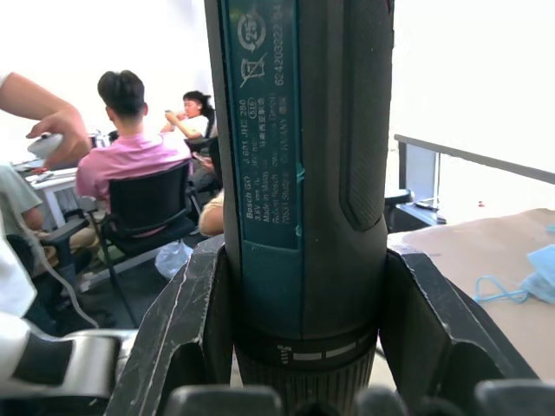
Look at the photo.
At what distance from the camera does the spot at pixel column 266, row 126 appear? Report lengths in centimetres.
6.1 centimetres
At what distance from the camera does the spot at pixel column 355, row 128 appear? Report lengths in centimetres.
6.2 centimetres
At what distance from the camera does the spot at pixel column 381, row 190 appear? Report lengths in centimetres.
6.8 centimetres
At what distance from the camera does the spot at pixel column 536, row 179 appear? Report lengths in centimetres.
81.1 centimetres
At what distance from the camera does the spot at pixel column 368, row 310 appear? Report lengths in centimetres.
7.7 centimetres
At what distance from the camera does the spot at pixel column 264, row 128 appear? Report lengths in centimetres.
6.2 centimetres
